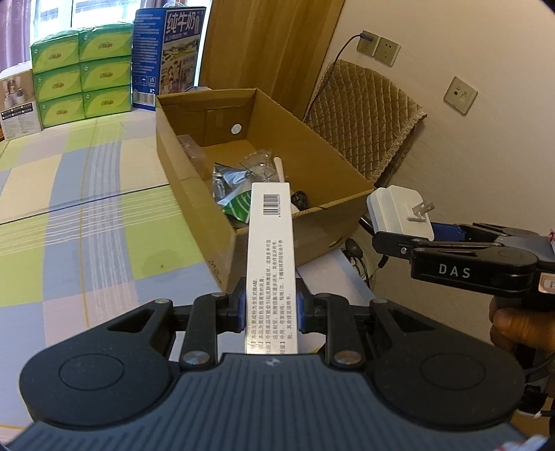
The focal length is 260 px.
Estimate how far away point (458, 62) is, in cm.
48.2
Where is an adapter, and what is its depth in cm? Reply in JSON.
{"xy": [398, 211], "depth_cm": 20.5}
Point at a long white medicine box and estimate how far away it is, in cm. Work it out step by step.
Pixel: (272, 250)
Edge pixels: (247, 268), (295, 268)
Size in the image = 295 − 247 = 48 px
Real size ≈ 2.5 cm
Depth = focal length × real size ÷ size in the image = 260 × 2.5 ÷ 48 = 13.5 cm
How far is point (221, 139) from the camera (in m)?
0.535
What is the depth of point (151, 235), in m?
0.352
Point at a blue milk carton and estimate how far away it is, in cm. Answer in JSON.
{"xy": [166, 58], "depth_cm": 51.1}
